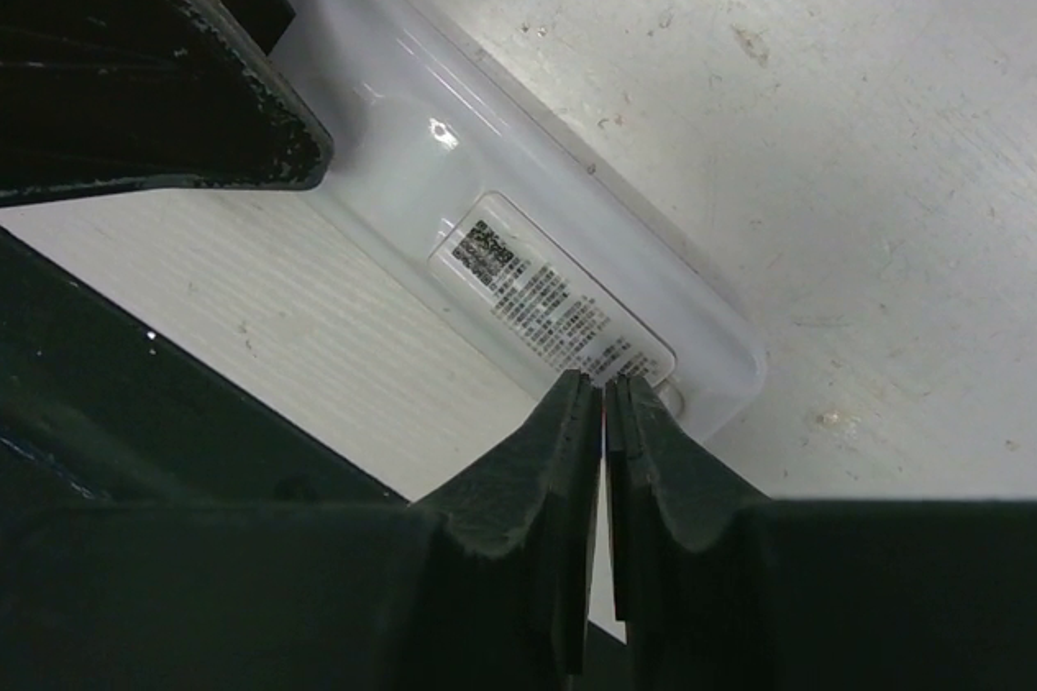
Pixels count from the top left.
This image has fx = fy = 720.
### Is the white labelled battery cover seen at (453, 191) over 3 centimetres across? Answer in JSON.
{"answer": true}

### The spot occupied by the QR-code label seen at (565, 317) is where the white labelled battery cover seen at (453, 191) needs to end up; what move in the camera's left/right, up/down and forward/back directions gets it there? (in centimeters) Count right and down and forward as positive. Answer in JSON.
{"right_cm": 2.3, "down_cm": 2.7, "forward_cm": 0.6}

